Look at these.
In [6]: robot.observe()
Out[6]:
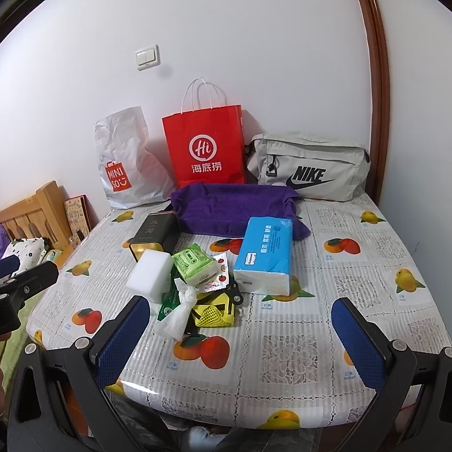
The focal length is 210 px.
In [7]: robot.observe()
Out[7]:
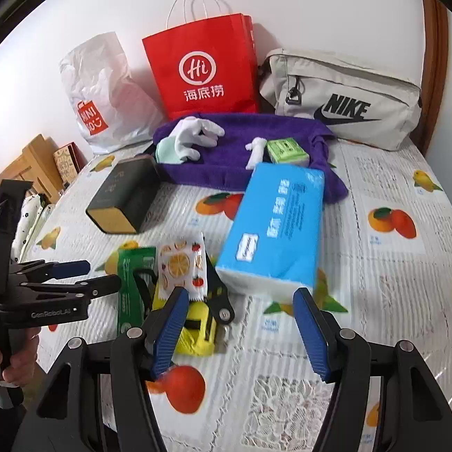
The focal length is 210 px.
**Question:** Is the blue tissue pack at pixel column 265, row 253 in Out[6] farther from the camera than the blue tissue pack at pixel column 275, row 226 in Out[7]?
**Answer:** Yes.

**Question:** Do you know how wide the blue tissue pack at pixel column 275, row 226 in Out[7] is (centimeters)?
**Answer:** 8.5 centimeters.

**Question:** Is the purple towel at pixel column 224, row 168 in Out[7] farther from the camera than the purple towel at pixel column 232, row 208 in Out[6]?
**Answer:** No.

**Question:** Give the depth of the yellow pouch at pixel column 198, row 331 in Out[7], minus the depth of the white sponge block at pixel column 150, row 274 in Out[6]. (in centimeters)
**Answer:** -12.0 centimeters.

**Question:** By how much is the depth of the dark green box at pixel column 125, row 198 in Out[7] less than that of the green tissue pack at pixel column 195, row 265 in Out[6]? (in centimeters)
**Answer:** 6.3 centimeters.

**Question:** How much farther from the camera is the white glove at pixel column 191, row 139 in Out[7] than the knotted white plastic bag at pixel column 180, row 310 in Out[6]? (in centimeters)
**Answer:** 5.8 centimeters.

